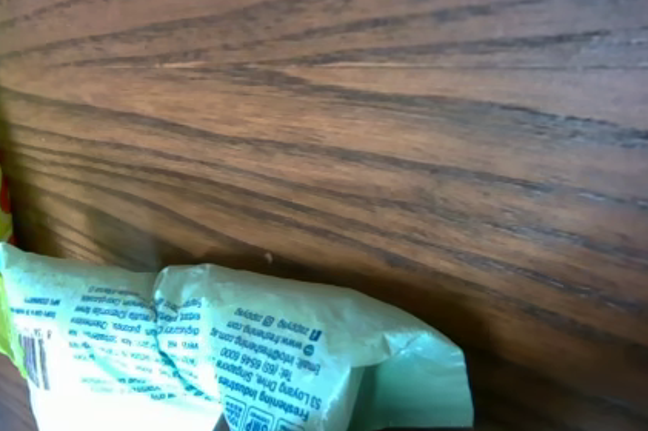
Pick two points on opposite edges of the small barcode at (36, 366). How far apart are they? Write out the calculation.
Real size: about 1.3 cm
Endpoints: (29, 335), (41, 388)
Size in the image = sqrt((41 - 29)^2 + (388 - 335)^2) = 54 px
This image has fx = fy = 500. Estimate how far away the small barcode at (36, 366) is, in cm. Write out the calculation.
Distance = focal length * real size / size in the image = 500 * 1.3 / 54 = 12.0 cm
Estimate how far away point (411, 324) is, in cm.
7.5
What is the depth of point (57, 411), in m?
0.11
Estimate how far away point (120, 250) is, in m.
0.14
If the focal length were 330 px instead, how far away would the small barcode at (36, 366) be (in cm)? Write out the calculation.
Distance = focal length * real size / size in the image = 330 * 1.3 / 54 = 7.9 cm
